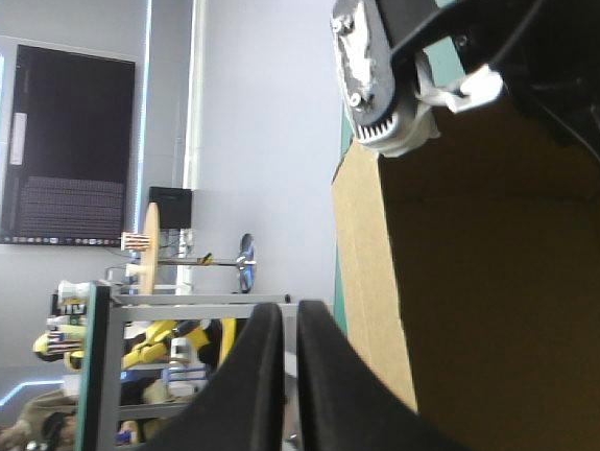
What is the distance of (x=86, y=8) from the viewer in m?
5.231

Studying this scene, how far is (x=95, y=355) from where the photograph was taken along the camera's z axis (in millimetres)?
1882

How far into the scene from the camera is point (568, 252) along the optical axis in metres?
0.361

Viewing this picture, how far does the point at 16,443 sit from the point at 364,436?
16.820 ft

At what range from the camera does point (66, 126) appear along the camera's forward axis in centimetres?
548.4

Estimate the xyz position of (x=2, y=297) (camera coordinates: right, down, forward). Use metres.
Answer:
(-3.055, 0.733, 5.300)

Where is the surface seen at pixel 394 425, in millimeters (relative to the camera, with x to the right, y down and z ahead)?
(13, 27, 71)

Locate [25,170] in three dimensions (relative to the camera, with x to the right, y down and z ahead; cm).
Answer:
(-292.9, -58.7, 544.9)

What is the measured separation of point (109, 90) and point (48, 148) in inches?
35.43

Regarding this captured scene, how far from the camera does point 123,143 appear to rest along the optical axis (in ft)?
18.876

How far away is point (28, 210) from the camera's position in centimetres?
551.6

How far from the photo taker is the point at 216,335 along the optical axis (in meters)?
4.811

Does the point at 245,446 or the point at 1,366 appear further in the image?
the point at 1,366

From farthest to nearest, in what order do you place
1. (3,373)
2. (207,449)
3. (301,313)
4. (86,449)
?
(3,373) > (86,449) > (301,313) > (207,449)

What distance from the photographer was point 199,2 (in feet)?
18.231

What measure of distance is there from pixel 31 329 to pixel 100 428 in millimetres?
4000

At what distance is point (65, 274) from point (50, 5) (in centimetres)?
278.3

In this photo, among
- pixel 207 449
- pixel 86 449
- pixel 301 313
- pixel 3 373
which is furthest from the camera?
pixel 3 373

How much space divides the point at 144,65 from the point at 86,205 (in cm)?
169.0

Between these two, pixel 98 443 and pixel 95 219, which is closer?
pixel 98 443

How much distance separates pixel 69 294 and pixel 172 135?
312.0 cm

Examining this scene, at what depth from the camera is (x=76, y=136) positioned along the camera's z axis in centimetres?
554.8

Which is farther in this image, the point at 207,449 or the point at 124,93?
the point at 124,93
